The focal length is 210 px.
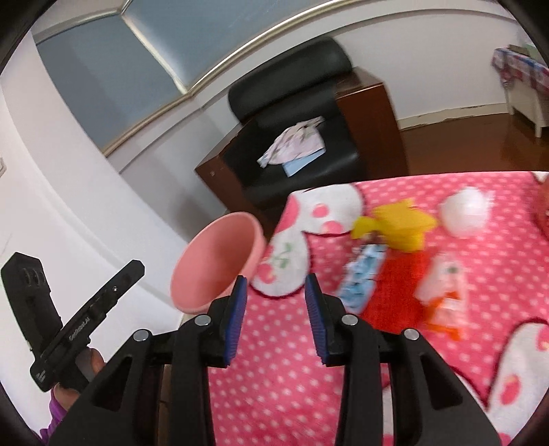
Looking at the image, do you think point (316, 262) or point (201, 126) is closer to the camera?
point (316, 262)

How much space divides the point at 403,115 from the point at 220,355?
1619mm

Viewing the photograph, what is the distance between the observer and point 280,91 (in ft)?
3.49

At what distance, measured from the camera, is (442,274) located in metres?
0.14

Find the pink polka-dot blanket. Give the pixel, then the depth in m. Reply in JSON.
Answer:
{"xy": [291, 387], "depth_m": 0.178}

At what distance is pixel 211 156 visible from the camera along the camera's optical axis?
928 mm

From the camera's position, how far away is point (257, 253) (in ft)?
1.06

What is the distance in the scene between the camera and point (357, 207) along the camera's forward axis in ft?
0.99

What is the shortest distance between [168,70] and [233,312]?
74.40 inches

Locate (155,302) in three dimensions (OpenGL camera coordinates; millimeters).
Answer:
(-618, -397, -915)

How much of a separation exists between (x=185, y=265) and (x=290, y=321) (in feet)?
0.98

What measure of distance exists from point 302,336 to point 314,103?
114.0 cm

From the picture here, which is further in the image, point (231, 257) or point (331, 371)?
point (231, 257)

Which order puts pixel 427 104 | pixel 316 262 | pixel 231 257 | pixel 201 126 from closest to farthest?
1. pixel 316 262
2. pixel 231 257
3. pixel 427 104
4. pixel 201 126

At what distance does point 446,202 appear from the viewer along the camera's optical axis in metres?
0.18

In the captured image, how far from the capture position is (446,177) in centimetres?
22.3

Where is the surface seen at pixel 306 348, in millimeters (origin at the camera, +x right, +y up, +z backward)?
(34, -136, -206)

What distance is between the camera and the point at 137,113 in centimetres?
101.0
